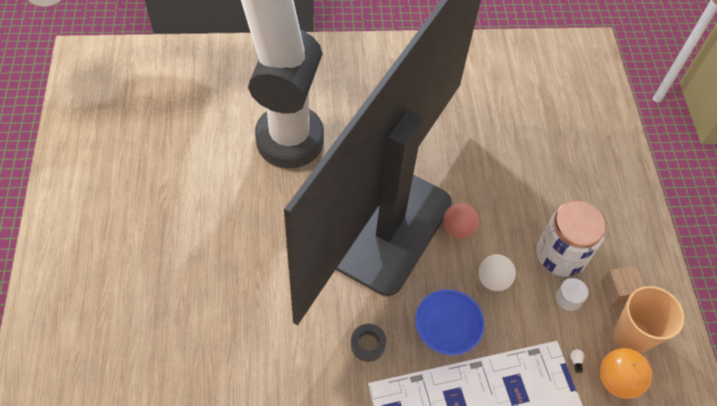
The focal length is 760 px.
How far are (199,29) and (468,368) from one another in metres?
1.678

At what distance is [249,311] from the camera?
1164mm

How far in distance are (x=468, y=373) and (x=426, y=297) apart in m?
0.128

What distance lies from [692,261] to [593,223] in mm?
1202

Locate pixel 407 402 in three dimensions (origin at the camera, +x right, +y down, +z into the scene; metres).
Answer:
(0.072, 0.288, 1.103)

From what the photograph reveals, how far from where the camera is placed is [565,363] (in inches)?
45.02

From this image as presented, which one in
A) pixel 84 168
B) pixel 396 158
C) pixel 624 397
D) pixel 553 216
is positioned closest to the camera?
pixel 396 158

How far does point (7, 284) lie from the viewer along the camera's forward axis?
6.723ft

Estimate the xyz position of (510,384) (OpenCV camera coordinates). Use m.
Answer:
(0.223, 0.267, 1.123)

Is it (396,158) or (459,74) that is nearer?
(396,158)

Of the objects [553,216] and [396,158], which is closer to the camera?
[396,158]

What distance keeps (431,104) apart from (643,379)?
1.635ft

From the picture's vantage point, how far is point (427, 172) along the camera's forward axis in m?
1.309

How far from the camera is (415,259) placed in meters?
1.211

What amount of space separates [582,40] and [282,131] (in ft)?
2.098

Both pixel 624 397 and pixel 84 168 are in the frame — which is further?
pixel 84 168

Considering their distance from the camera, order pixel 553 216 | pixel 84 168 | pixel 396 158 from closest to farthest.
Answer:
pixel 396 158 < pixel 553 216 < pixel 84 168

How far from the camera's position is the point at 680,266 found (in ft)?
4.056

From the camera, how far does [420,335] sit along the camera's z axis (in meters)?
1.126

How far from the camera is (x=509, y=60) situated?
1.449m

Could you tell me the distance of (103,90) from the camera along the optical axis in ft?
4.493

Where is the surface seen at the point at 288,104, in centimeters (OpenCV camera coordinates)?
(-10.6, -15.0, 115.9)

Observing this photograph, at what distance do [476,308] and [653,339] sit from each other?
0.827 ft
